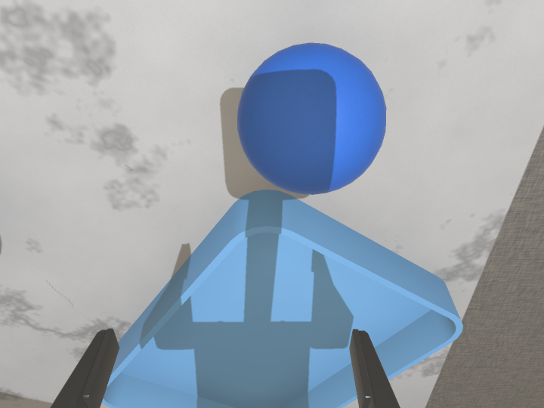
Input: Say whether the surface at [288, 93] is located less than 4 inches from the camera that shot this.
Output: no
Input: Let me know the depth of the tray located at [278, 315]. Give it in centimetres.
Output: The camera is 28.7 centimetres from the tray located at [278, 315].
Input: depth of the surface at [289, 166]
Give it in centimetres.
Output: About 14.7 centimetres from the camera.
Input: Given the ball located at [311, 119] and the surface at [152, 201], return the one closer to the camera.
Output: I'd say the ball located at [311, 119].
